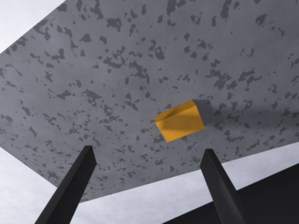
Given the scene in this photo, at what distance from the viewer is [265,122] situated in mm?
172

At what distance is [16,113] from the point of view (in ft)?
0.579

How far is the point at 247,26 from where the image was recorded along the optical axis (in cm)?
12.2

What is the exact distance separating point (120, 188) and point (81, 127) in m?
0.157

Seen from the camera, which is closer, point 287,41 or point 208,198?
point 287,41

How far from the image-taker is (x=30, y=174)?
24.3 cm

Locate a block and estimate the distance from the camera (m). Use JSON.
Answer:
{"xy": [179, 120], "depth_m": 0.153}

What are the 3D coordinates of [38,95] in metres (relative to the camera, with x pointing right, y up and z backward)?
(-0.145, 0.021, -0.162)

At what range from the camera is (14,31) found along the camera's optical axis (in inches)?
5.09

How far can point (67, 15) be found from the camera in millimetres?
121

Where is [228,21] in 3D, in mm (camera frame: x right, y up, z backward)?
(76, 88, -120)

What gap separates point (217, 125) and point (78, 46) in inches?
7.91

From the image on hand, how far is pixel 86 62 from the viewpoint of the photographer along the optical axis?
0.141 meters

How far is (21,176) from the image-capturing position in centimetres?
24.6

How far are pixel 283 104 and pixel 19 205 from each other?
1.852ft

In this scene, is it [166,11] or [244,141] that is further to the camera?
[244,141]

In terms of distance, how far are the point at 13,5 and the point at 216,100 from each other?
23.8 centimetres

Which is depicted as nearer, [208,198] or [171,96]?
[171,96]
